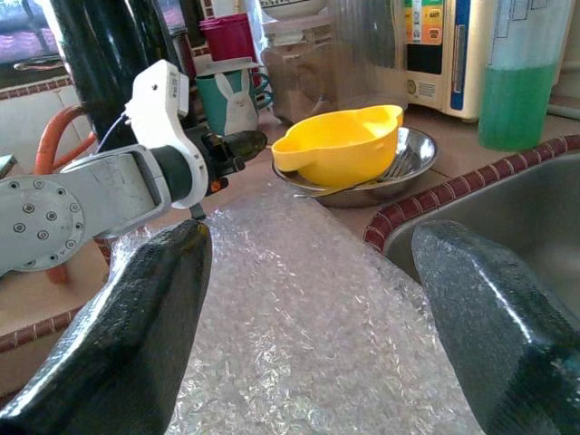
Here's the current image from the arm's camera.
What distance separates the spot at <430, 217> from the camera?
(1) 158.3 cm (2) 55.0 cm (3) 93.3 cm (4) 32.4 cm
4
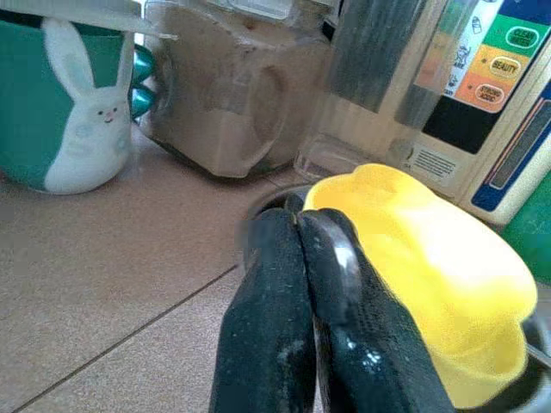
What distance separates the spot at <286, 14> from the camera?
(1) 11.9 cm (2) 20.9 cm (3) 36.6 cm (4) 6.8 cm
2
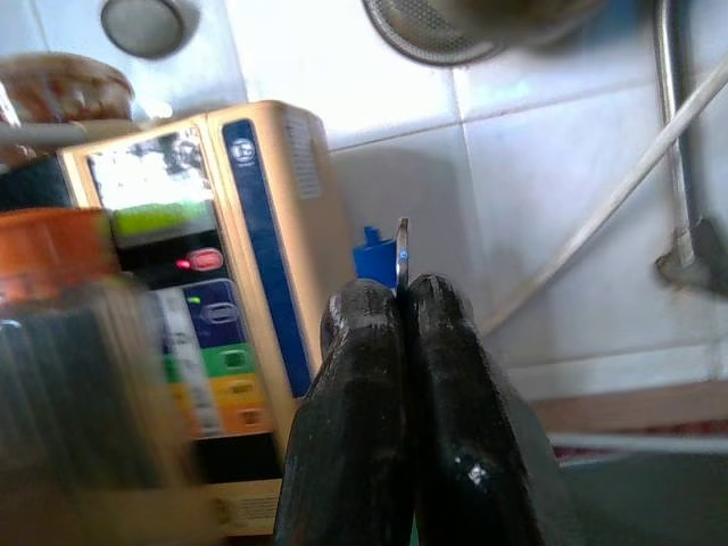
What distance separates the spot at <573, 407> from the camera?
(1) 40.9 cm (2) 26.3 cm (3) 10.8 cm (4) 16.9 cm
1
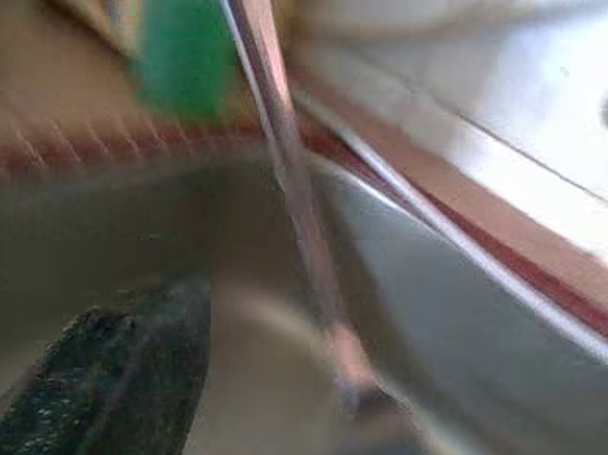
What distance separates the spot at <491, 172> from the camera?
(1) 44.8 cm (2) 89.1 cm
1
